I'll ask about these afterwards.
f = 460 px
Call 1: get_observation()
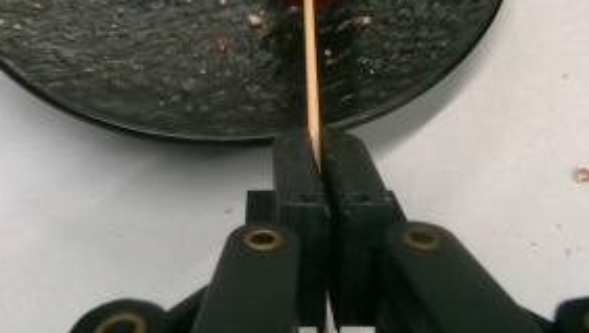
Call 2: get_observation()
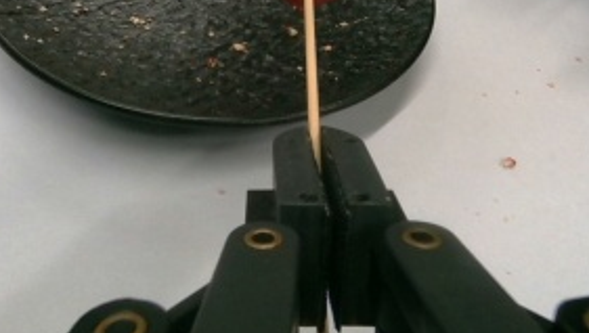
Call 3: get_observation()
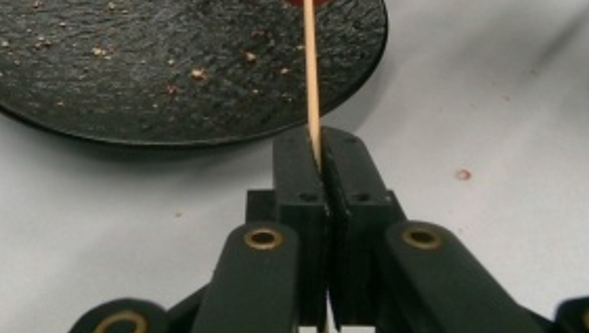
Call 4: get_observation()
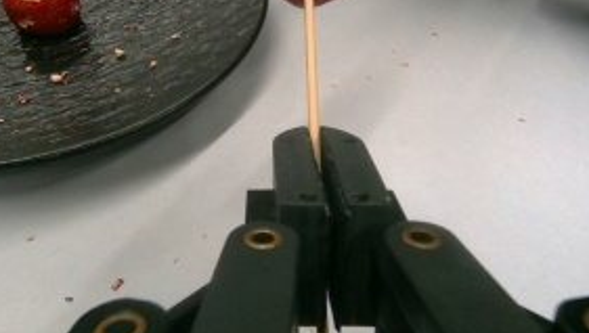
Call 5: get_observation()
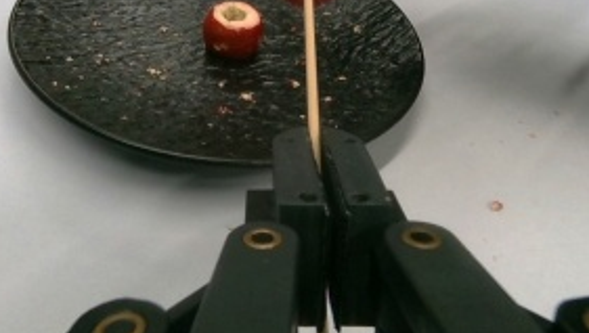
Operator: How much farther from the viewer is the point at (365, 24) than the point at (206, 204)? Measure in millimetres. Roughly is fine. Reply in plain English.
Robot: The depth of the point at (365, 24) exceeds that of the point at (206, 204) by 83 mm.
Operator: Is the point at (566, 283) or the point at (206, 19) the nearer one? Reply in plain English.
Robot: Weighing the point at (566, 283) against the point at (206, 19) for camera distance, the nearer is the point at (566, 283).
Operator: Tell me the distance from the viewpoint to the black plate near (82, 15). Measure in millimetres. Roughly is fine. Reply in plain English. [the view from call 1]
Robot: From the lens, the black plate near (82, 15) is about 148 mm away.
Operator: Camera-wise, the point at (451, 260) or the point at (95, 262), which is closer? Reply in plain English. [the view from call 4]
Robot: Comparing how far the point at (451, 260) and the point at (95, 262) are from the camera, the nearer is the point at (451, 260).
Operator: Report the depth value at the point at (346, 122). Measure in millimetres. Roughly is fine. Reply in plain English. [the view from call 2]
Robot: The distance from the camera to the point at (346, 122) is 193 mm.
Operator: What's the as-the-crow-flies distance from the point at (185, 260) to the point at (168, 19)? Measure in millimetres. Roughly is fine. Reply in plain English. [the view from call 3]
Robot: The straight-line distance between the point at (185, 260) and the point at (168, 19) is 127 mm.
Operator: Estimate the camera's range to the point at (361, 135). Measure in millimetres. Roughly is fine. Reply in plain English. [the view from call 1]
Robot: The z-distance from the camera to the point at (361, 135) is 157 mm.
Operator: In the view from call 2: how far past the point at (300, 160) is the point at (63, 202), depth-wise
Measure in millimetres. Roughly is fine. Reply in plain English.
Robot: The front-to-back separation from the point at (300, 160) back to the point at (63, 202) is 56 mm.
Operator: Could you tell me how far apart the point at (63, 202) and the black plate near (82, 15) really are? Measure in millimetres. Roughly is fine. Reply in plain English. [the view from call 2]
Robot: Measured point to point, the point at (63, 202) and the black plate near (82, 15) are 84 mm apart.
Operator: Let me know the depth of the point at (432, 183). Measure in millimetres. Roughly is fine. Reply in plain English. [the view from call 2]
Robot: The distance between the lens and the point at (432, 183) is 182 mm.
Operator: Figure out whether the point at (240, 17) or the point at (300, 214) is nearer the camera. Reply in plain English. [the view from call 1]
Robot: Looking at the point at (300, 214) and the point at (240, 17), what sits nearer the lens is the point at (300, 214).
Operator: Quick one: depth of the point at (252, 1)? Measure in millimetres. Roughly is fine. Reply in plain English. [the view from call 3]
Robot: The point at (252, 1) is at a depth of 240 mm.
